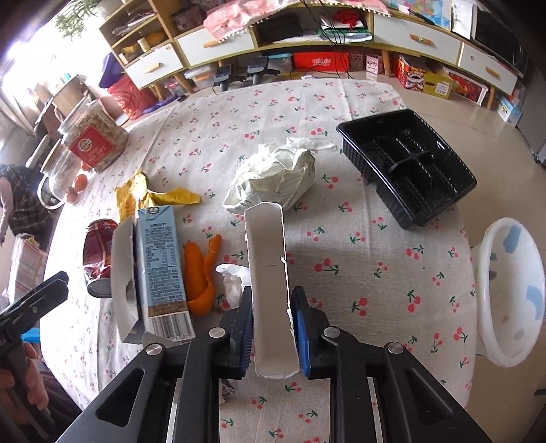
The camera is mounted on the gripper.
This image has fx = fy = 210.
measured depth of the spot at pixel [386, 336] ... 0.131 m
farther one between the spot at pixel [282, 271] and the spot at pixel [327, 161] ... The spot at pixel [327, 161]
the spot at pixel [291, 241] behind the spot at pixel [142, 317] (depth) ... 0.057 m
the spot at pixel [441, 340] depth from viewpoint ... 0.119 m
